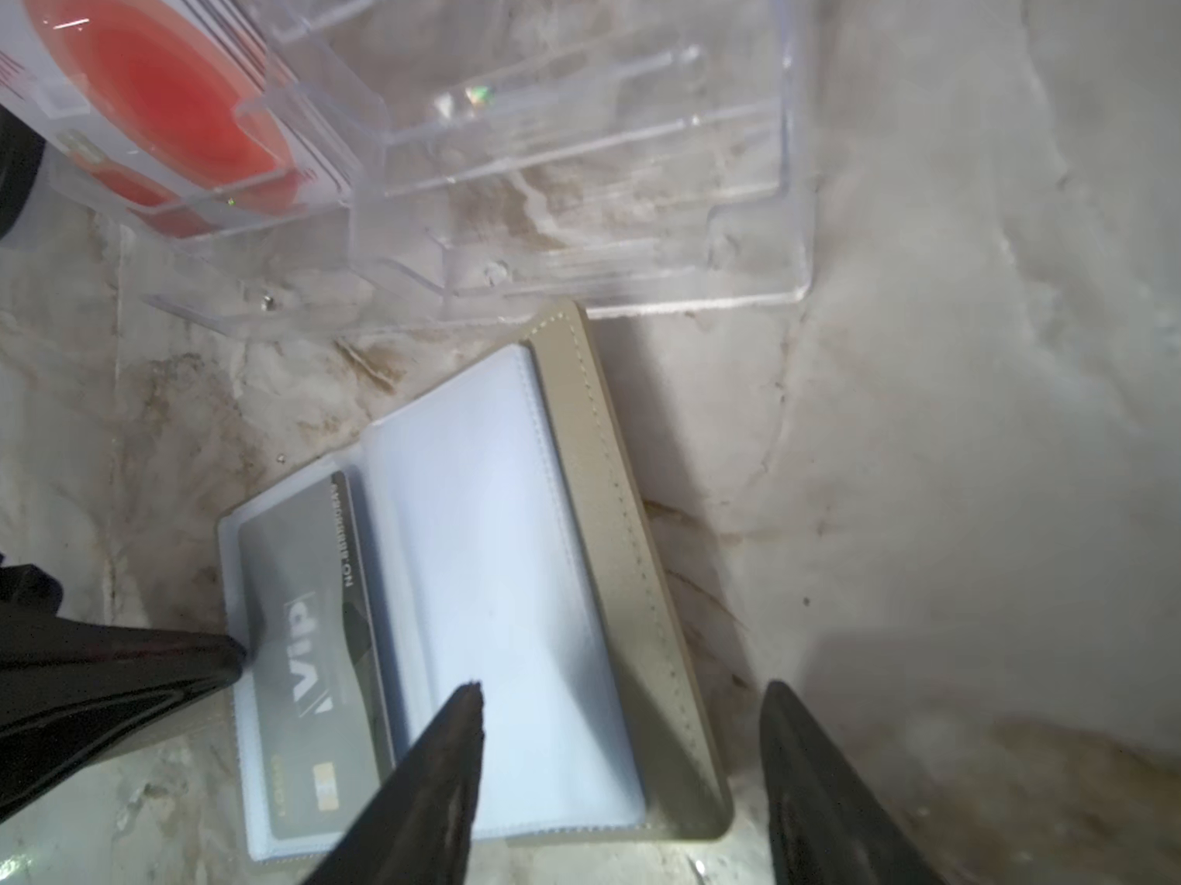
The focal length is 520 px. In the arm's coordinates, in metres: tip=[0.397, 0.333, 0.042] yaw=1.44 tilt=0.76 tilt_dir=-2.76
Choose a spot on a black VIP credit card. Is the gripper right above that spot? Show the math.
Black VIP credit card: pixel (315, 666)
Spot straight below the gripper: (641, 701)
Offset right in the image ≈ -0.096 m
Offset up in the image ≈ -0.005 m, ignoring height (the point only appears above the landing spot because of the viewpoint)
Image right, in the arm's axes = (cos(yaw), sin(yaw)) = (cos(1.44), sin(1.44)) = (0.130, 0.991)
Image up, in the arm's axes = (-sin(yaw), cos(yaw)) = (-0.991, 0.130)
Move = offset right × image right + offset up × image up = -0.096 × (0.130, 0.991) + (-0.005) × (-0.991, 0.130) = (-0.008, -0.096) m
Target = tip + move = (0.397, 0.333) + (-0.008, -0.096) = (0.389, 0.237) m
Distance to move = √((-0.008)² + (-0.096)²) = 0.096 m
Lined up (within 0.02 m)? 0.096 ≥ 0.02, so no
